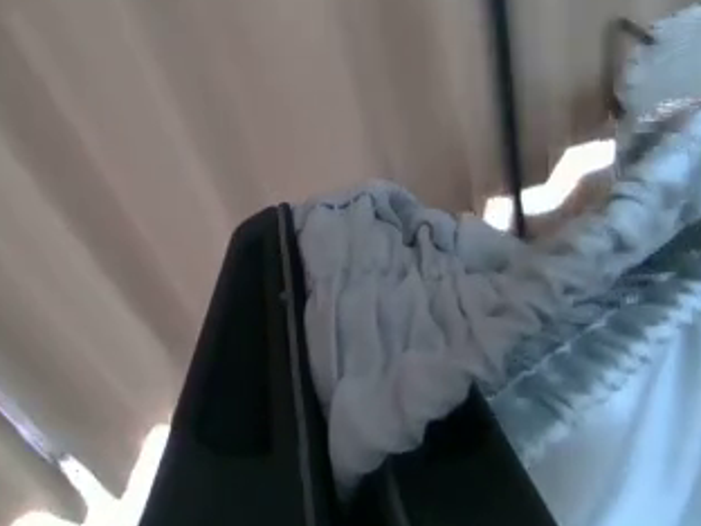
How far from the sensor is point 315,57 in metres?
0.909

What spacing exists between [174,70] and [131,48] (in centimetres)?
5.8

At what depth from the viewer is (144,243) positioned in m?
0.915

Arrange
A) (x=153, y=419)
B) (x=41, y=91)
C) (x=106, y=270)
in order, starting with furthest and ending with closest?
(x=153, y=419) → (x=106, y=270) → (x=41, y=91)

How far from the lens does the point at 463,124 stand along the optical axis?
1107 mm

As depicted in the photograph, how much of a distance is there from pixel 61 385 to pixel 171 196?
1.010 feet

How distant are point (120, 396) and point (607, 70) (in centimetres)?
91.5

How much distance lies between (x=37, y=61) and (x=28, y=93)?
35 millimetres

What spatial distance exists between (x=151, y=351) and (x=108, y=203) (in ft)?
0.850

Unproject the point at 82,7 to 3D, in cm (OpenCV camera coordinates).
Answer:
(-27.6, -26.2, 71.6)

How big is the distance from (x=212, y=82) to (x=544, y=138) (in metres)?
0.601

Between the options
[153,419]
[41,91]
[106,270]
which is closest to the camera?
[41,91]

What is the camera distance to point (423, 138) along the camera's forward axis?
1.082 metres

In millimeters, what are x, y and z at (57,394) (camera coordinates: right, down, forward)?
(-407, 181, 962)

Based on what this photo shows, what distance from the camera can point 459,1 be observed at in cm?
98.3

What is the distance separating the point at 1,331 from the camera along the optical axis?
86.0 centimetres

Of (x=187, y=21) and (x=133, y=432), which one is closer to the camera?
(x=187, y=21)

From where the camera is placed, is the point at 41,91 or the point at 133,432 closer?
the point at 41,91

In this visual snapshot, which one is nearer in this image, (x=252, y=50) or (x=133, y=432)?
(x=252, y=50)

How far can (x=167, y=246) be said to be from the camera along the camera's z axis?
0.940 meters

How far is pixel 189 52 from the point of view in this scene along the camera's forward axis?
0.810m

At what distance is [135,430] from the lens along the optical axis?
1080 mm

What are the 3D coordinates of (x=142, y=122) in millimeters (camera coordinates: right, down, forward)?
(-244, -163, 823)
